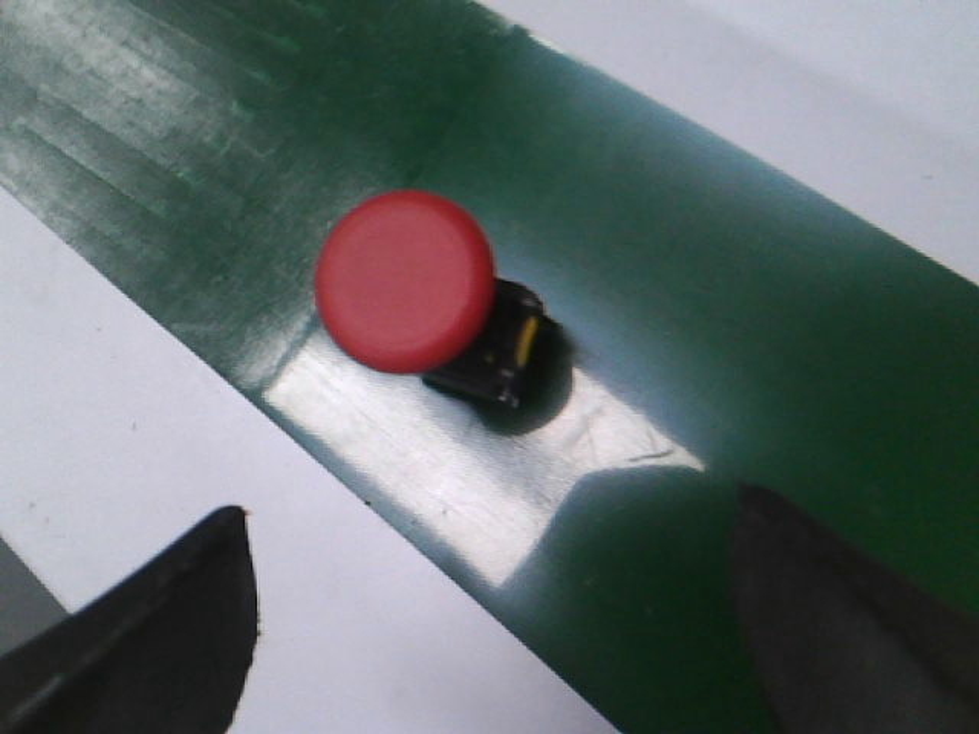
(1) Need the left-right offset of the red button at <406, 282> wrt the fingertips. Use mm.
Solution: left by 15 mm
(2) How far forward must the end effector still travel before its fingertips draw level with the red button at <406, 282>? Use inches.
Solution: about 0.6 in
